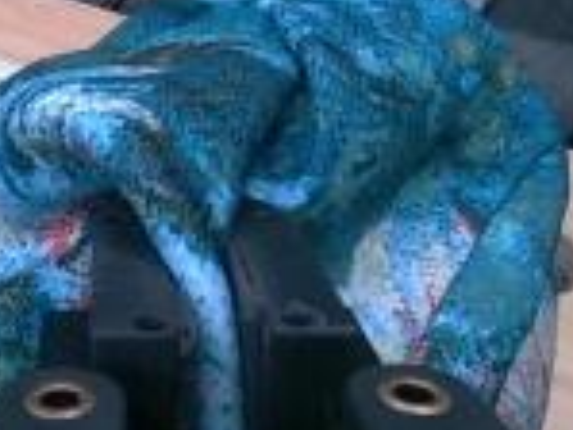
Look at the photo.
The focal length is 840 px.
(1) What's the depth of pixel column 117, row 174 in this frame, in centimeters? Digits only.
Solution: 9
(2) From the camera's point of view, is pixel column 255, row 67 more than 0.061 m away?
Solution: yes
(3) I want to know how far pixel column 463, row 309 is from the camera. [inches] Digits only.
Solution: 5
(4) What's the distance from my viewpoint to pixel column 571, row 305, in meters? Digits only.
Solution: 0.39
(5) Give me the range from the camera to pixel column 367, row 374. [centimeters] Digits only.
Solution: 8
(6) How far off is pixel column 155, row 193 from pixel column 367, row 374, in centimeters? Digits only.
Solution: 3
